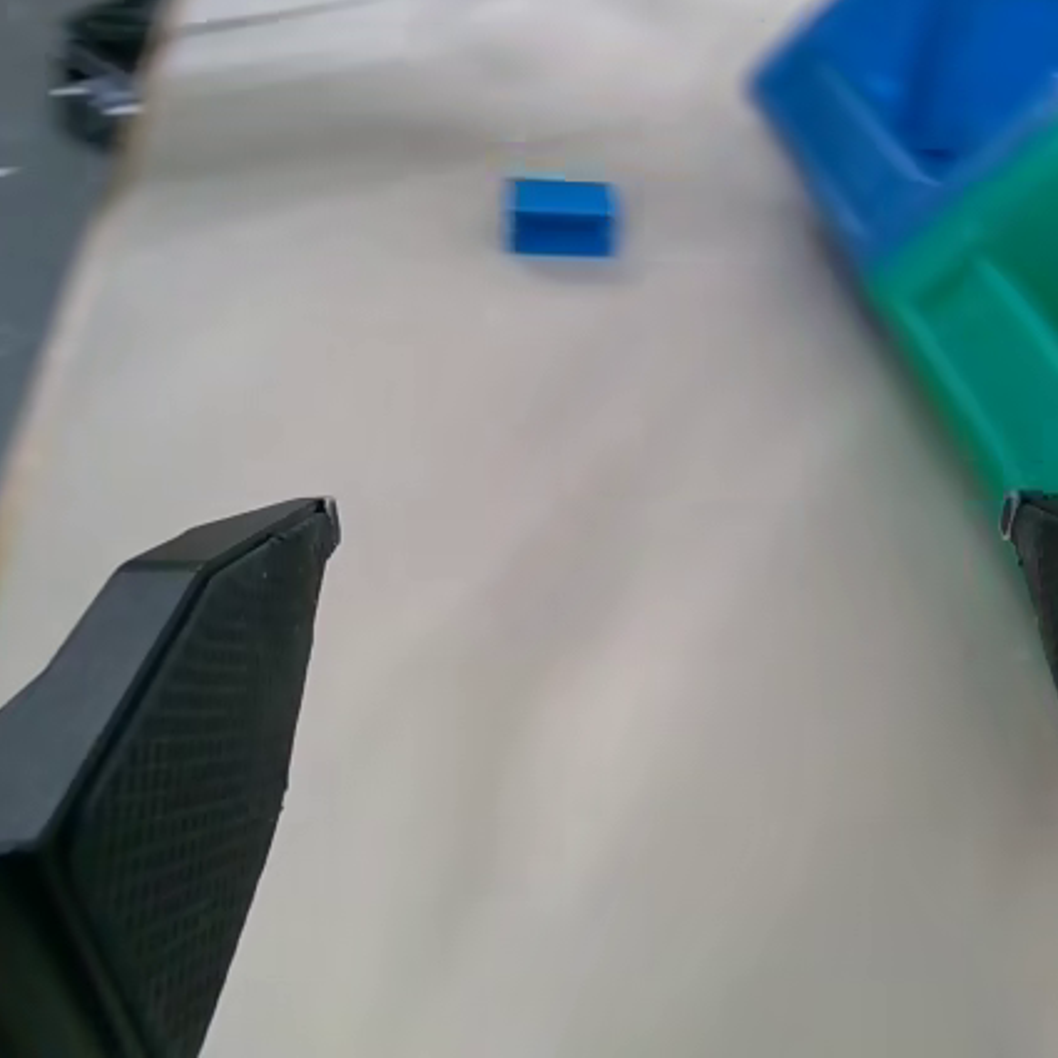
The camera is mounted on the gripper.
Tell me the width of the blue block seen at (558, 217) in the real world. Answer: approximately 0.021 m
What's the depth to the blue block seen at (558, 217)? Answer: approximately 0.275 m
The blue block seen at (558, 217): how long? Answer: approximately 0.031 m
